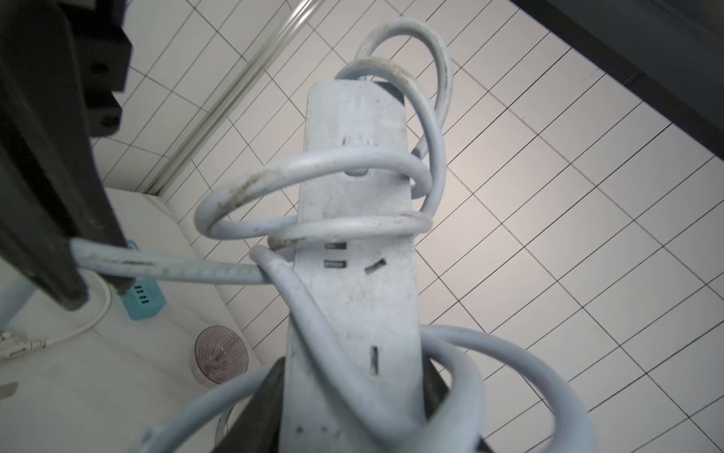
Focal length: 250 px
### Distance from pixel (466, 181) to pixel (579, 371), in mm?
Straight line: 376 mm.

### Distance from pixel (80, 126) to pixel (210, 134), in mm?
Straight line: 732 mm.

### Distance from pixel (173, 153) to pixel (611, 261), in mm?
Straight line: 1021 mm.

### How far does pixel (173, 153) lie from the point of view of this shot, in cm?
Close to 70.6 cm.

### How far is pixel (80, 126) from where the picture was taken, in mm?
Close to 80 mm.

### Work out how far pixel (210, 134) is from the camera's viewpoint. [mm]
Estimated at 709 mm.

